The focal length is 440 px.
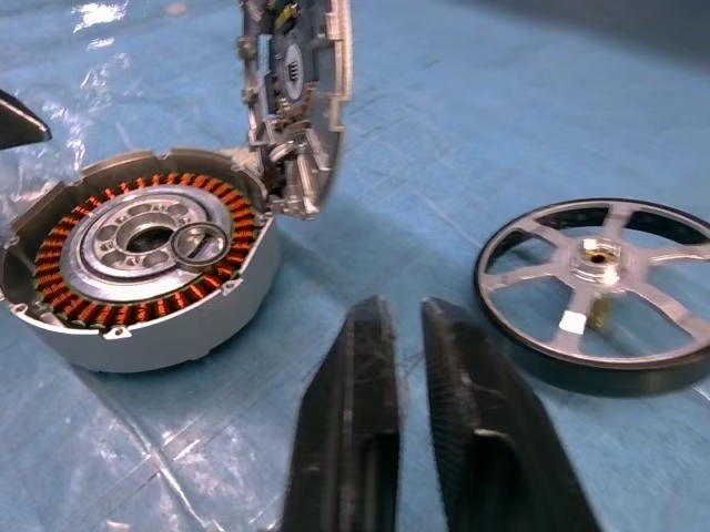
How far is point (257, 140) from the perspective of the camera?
171mm

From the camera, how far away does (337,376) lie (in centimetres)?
7.1

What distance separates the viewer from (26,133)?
0.531ft

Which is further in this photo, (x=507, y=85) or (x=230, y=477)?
(x=507, y=85)

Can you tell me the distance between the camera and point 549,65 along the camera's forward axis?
0.306 metres

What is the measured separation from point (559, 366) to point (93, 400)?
15.5 cm

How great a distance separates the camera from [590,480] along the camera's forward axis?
0.127 meters

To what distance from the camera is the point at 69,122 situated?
27.2 centimetres

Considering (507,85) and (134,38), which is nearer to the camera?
(507,85)

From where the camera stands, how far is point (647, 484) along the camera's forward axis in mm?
126

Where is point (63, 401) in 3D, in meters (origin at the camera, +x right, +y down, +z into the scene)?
(-0.099, 0.046, 0.148)

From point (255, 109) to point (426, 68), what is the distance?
184 millimetres

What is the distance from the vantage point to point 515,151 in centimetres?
23.9

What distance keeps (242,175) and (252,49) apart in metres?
0.048

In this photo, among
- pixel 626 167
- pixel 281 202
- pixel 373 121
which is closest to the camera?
pixel 281 202

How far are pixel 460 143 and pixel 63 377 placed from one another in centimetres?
21.7

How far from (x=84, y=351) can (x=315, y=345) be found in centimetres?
7.5

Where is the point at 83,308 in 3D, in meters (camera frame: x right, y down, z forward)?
(-0.089, 0.014, 0.145)

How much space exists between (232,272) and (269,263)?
0.047 feet

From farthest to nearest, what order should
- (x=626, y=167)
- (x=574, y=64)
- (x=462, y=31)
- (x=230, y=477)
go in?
(x=462, y=31) → (x=574, y=64) → (x=626, y=167) → (x=230, y=477)

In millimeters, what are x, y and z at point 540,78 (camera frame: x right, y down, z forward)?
(128, -128, 293)

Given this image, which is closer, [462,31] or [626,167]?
[626,167]

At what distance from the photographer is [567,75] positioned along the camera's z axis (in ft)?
0.968
